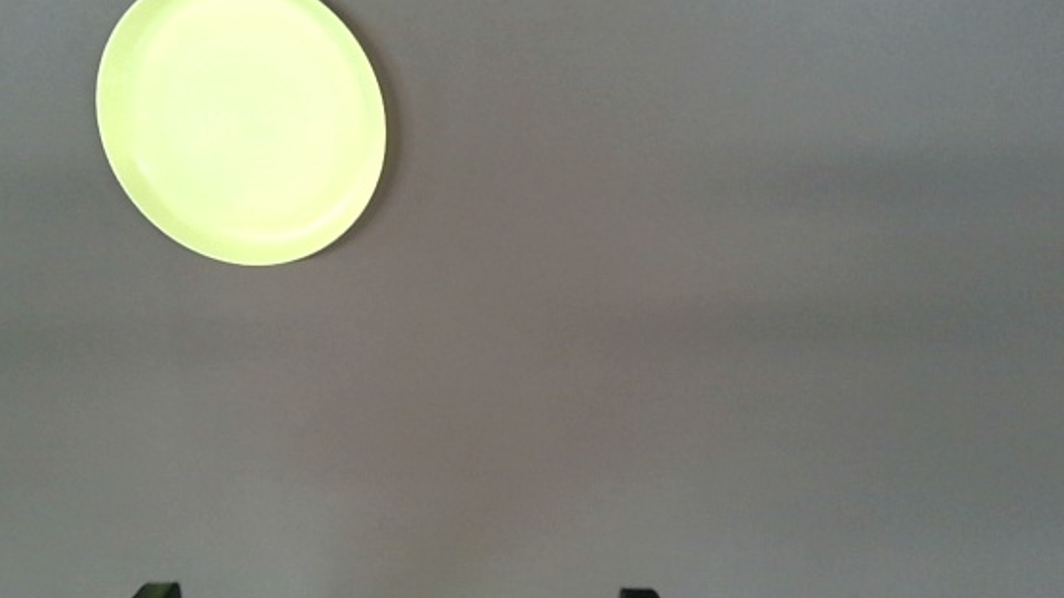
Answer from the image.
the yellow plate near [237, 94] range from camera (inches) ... 18.7
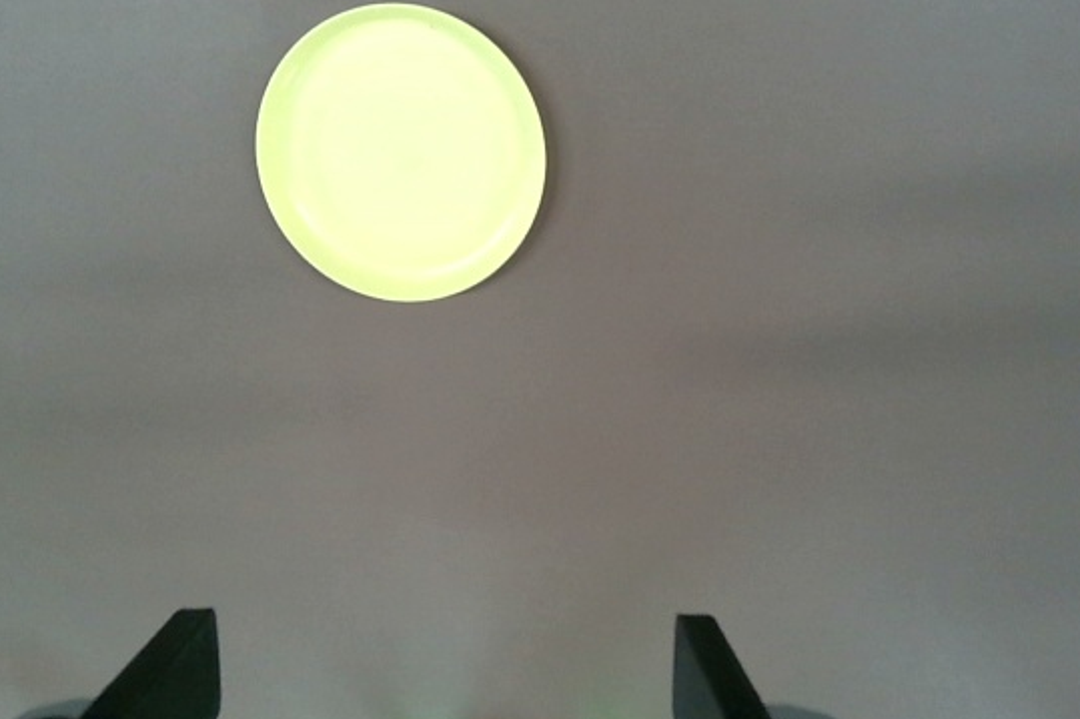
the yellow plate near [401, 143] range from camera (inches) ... 19.7
